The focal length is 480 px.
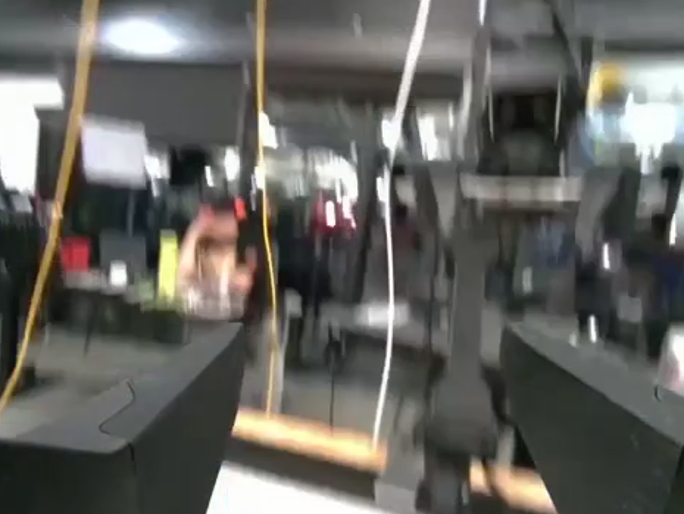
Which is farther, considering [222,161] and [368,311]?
[222,161]

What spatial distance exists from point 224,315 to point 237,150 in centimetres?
139.9

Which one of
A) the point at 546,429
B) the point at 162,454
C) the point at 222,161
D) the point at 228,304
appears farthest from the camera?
the point at 222,161

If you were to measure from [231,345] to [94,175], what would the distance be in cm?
313.3

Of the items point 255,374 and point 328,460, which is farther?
point 255,374

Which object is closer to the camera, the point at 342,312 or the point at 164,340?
the point at 342,312

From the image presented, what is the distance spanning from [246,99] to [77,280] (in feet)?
5.029

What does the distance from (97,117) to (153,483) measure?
345.6 cm

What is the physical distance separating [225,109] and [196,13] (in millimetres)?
647

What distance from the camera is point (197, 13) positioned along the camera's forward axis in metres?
2.981

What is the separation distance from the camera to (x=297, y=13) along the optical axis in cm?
298.8

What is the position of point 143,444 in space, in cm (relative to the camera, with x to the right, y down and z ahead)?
(-2.5, 2.4, 5.9)

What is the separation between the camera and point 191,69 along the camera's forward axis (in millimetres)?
2981

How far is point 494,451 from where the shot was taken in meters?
0.553

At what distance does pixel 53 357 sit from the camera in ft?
9.657

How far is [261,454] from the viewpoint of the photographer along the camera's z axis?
0.659m

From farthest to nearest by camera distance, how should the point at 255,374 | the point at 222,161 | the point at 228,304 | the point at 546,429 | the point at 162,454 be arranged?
the point at 222,161 > the point at 255,374 > the point at 228,304 > the point at 546,429 > the point at 162,454

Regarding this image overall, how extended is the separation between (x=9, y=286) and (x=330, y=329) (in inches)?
65.19

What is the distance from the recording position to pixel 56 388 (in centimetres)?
252.8

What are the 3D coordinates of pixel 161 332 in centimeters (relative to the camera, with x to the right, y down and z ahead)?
(-126.5, 52.4, 327.1)

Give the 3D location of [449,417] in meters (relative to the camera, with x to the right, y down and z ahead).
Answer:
(0.124, 0.187, 0.556)

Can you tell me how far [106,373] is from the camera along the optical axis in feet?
9.272

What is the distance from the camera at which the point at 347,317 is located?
3.418ft
